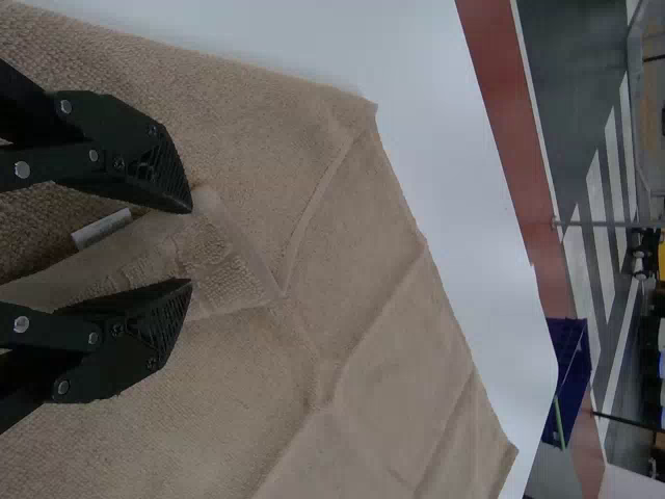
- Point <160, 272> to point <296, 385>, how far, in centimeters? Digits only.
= 12.7
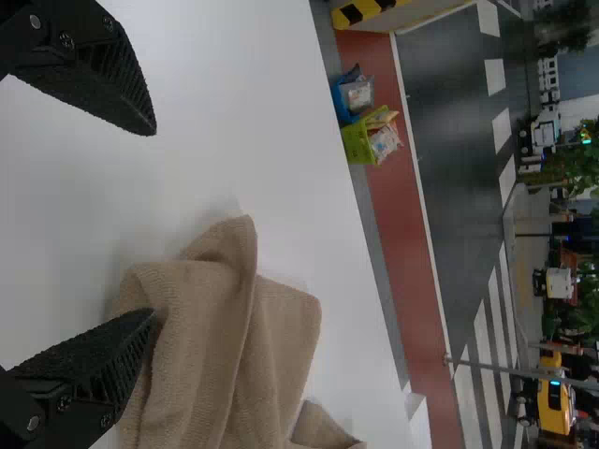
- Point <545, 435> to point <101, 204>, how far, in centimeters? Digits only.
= 932.2
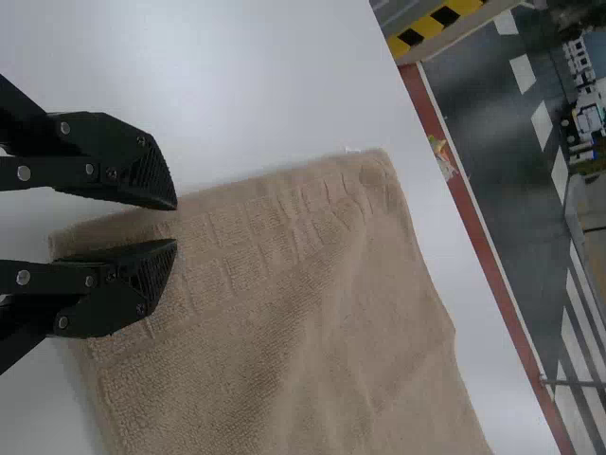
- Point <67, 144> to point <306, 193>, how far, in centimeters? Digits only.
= 19.4
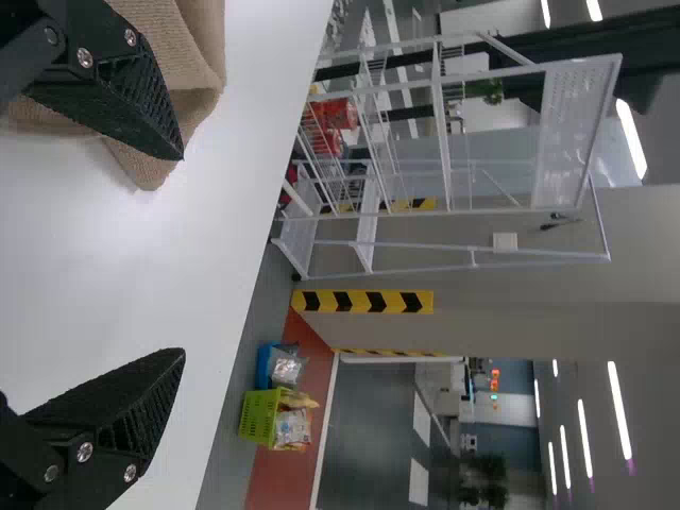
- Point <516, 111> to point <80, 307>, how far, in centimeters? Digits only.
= 913.7
